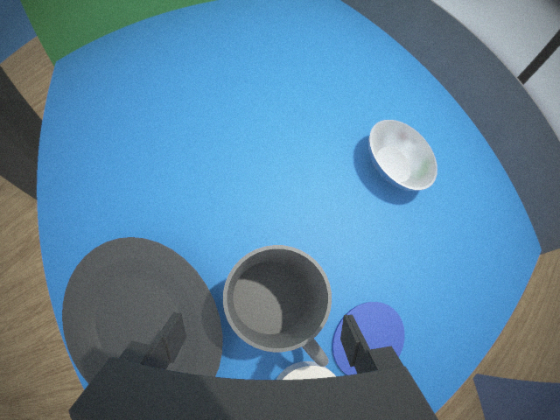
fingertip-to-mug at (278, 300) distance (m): 0.095
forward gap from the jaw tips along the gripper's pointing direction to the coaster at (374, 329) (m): 0.080
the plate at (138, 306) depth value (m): 0.214
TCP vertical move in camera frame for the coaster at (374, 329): down
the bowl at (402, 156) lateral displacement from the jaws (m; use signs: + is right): 0.198
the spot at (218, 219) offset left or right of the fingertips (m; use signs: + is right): -0.054
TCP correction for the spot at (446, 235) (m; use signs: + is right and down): [0.257, -0.016]
